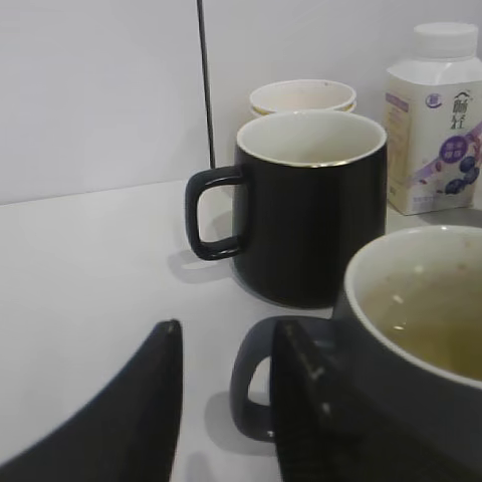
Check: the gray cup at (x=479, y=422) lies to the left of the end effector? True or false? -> False.
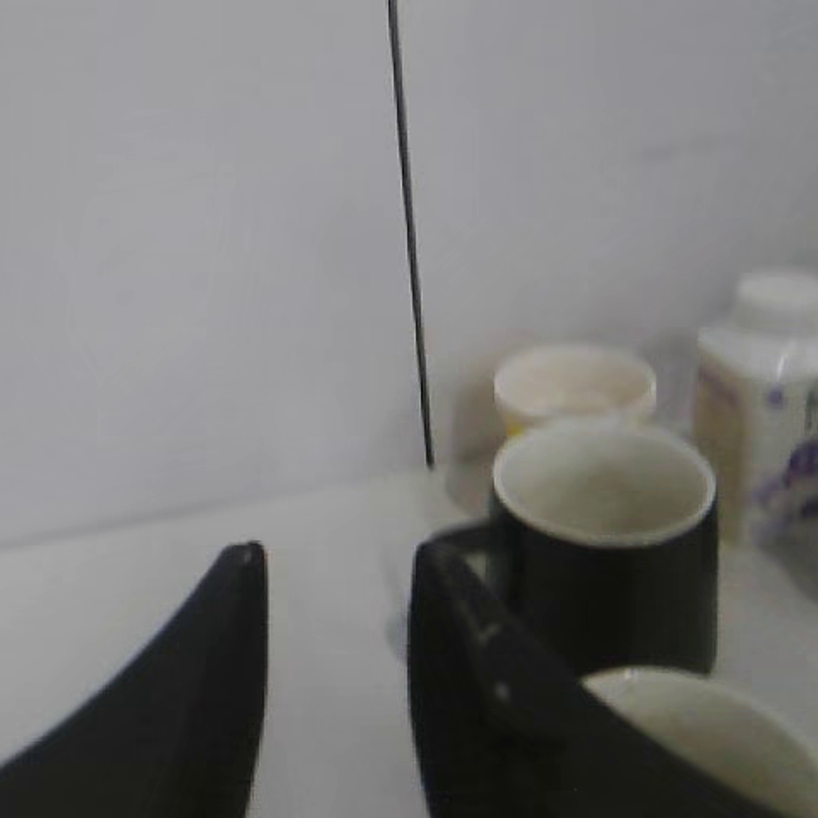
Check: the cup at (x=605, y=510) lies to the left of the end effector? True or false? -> False.
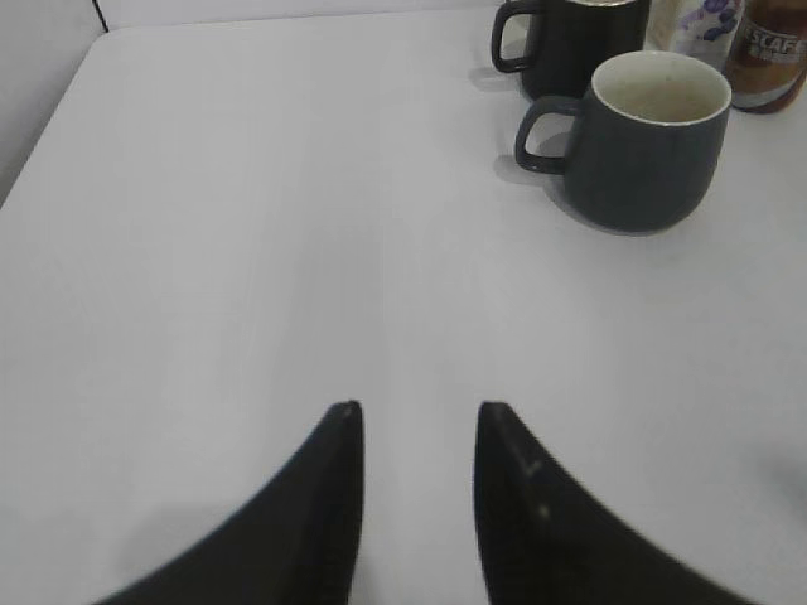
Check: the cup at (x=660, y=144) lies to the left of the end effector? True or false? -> False.
